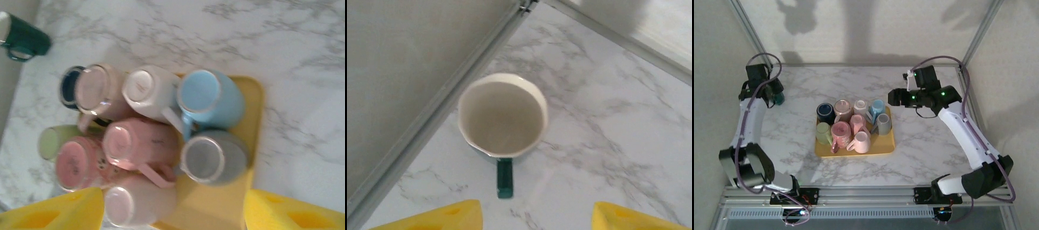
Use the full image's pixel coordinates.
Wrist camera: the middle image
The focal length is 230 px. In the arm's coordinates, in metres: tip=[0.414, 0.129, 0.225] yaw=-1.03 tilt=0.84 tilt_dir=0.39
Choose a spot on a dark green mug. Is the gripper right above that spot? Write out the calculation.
Dark green mug: pixel (503, 115)
Spot straight below the gripper: (511, 214)
Offset right in the picture: about -0.018 m
Offset up in the picture: about 0.092 m
Picture right, in the arm's axes = (cos(yaw), sin(yaw)) = (cos(-1.03), sin(-1.03)) = (0.515, -0.857)
Picture up, in the arm's axes = (-sin(yaw), cos(yaw)) = (0.857, 0.515)
Move = offset right * picture right + offset up * picture up = -0.018 * (0.515, -0.857) + 0.092 * (0.857, 0.515) = (0.070, 0.063) m
New position = tip + move = (0.414, 0.129) + (0.070, 0.063) = (0.484, 0.192) m
Length of the move = sqrt(0.070^2 + 0.063^2) = 0.094 m
Lined up (within 0.02 m)? 0.094 >= 0.02, so no
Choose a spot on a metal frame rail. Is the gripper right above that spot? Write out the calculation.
Metal frame rail: pixel (432, 113)
Spot straight below the gripper: (511, 214)
Offset right in the picture: about -0.117 m
Offset up in the picture: about 0.134 m
Picture right, in the arm's axes = (cos(yaw), sin(yaw)) = (cos(-1.03), sin(-1.03)) = (0.515, -0.857)
Picture up, in the arm's axes = (-sin(yaw), cos(yaw)) = (0.857, 0.515)
Move = offset right * picture right + offset up * picture up = -0.117 * (0.515, -0.857) + 0.134 * (0.857, 0.515) = (0.055, 0.169) m
New position = tip + move = (0.414, 0.129) + (0.055, 0.169) = (0.469, 0.298) m
Length of the move = sqrt(0.055^2 + 0.169^2) = 0.178 m
Lined up (within 0.02 m)? 0.178 >= 0.02, so no
